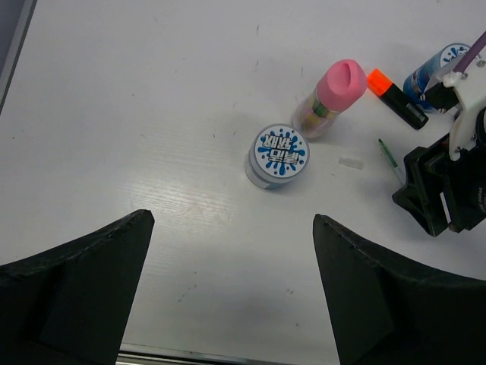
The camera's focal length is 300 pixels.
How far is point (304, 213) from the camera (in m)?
0.384
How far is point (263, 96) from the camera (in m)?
0.405
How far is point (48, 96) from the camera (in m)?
0.372
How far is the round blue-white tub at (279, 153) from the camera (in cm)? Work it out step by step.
True size: about 6.0 cm
Opposite edges: (256, 137), (296, 177)
Size in pixels = sqrt((296 - 256)^2 + (177 - 137)^2) = 57 px
Depth = focal length * true size / size in pixels = 300 * 6.0 / 57 = 31.6 cm
